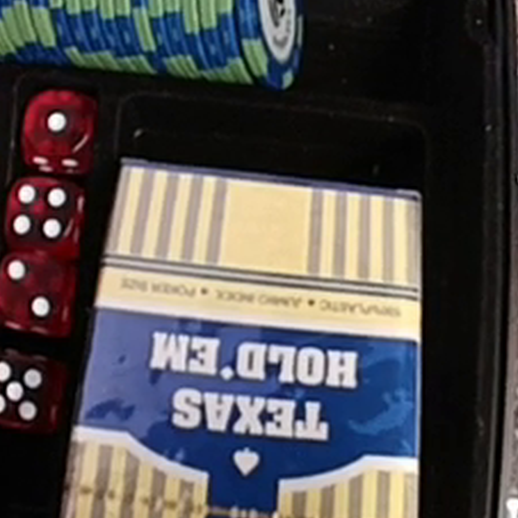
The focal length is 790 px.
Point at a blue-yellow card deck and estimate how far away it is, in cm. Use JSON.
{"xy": [245, 473], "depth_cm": 13.5}
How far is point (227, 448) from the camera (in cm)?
13.7
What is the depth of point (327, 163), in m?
0.185
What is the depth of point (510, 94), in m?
0.168
